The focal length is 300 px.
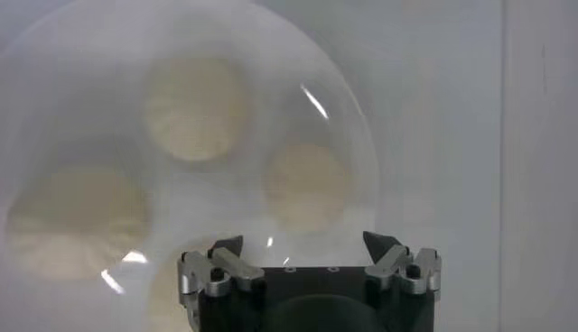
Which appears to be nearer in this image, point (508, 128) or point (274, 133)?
point (274, 133)

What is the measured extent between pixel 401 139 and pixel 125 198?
10.43 inches

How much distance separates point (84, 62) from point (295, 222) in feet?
0.68

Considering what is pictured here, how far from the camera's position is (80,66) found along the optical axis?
21.0 cm

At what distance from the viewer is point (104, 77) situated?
8.58 inches

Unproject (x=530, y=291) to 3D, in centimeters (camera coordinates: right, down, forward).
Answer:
(29.7, 14.9, 36.5)

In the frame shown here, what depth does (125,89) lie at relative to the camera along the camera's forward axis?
22.5 centimetres

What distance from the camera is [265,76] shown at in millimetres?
253

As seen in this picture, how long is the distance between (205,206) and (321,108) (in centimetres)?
13.2

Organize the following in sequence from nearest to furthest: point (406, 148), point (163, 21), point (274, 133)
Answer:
point (163, 21)
point (274, 133)
point (406, 148)

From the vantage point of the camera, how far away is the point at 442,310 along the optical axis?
34.6cm

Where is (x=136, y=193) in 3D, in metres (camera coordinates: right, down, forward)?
(-0.122, 0.017, 0.233)

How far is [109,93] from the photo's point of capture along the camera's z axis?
0.22 m

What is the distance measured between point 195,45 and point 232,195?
4.93 inches

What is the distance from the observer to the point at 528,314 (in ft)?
1.19

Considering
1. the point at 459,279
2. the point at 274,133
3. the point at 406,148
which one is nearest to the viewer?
the point at 274,133

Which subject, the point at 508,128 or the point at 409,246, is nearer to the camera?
the point at 409,246

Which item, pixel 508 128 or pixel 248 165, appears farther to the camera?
pixel 508 128

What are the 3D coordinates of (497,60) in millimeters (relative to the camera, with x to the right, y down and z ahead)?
(244, -131, 349)

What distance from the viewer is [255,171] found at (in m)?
0.26

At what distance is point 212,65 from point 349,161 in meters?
0.15

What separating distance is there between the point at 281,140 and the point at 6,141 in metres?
0.20

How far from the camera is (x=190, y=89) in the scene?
9.45 inches
